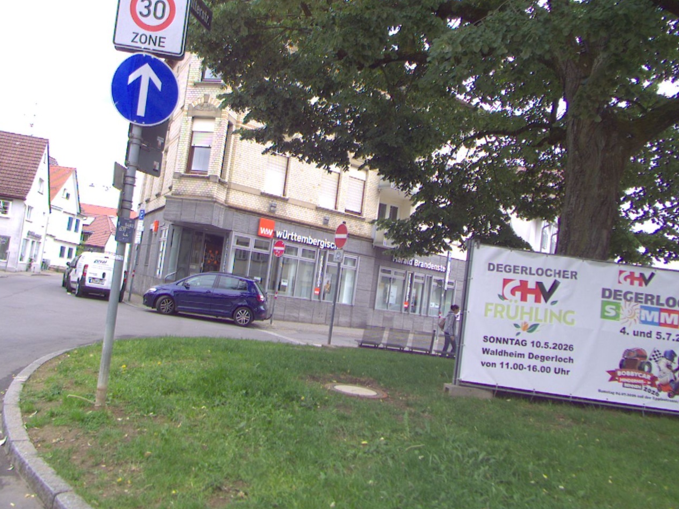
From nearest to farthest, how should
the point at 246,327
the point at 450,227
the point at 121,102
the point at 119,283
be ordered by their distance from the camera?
the point at 121,102 < the point at 450,227 < the point at 246,327 < the point at 119,283

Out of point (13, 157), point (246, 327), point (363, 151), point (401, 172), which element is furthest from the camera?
point (13, 157)

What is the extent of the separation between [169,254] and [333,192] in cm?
746

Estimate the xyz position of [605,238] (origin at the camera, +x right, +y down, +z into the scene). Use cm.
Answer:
(389, -22, 811)

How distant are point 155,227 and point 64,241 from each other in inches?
1378

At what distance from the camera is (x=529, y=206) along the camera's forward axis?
14509mm

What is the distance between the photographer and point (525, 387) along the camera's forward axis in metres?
7.06

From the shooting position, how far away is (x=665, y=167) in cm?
1184

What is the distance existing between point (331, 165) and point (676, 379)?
6.77 metres

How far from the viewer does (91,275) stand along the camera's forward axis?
18678 mm

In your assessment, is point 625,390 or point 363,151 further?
point 363,151

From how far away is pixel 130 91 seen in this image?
13.9ft

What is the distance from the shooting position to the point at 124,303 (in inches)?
762

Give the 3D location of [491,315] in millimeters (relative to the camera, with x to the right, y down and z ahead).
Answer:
(1968, 768, 7077)

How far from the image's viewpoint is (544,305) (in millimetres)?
7166

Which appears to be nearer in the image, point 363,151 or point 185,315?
point 363,151

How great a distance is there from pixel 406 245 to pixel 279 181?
10051mm

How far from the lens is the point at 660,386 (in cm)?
715

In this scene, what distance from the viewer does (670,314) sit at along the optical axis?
7267 millimetres

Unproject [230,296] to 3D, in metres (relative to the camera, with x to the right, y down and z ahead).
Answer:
(-3.55, 1.31, 16.76)

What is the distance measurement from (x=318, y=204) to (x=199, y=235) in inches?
239

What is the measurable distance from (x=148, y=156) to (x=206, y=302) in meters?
16.9
